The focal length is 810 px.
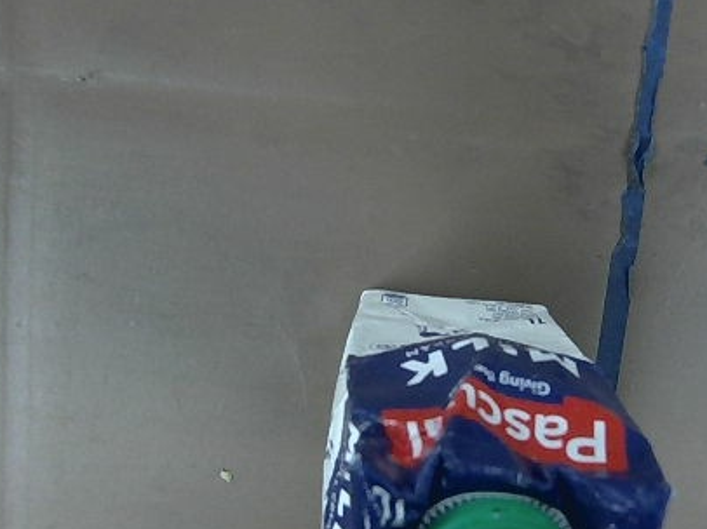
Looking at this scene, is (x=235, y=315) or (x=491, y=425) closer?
(x=491, y=425)

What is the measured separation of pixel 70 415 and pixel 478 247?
0.177 metres

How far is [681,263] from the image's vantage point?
1.033ft

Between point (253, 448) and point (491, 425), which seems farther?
point (253, 448)

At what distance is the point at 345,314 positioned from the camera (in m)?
0.324

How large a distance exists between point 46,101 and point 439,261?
0.526 feet

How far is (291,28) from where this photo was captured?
0.311 metres

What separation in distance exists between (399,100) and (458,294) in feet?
0.258

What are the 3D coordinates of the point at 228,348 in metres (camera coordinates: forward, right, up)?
(0.328, -0.050, -0.034)

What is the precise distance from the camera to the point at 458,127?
0.313 metres

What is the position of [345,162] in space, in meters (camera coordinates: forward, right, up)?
(0.316, -0.003, 0.039)

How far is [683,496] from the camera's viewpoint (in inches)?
12.87

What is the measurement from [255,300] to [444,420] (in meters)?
0.178

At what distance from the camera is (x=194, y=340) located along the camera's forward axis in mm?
328

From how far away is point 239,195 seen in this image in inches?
12.59

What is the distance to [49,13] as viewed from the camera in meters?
0.315

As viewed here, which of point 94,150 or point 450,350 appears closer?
point 450,350

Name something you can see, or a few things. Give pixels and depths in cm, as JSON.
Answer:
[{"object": "milk", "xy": [481, 524], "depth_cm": 13.8}]
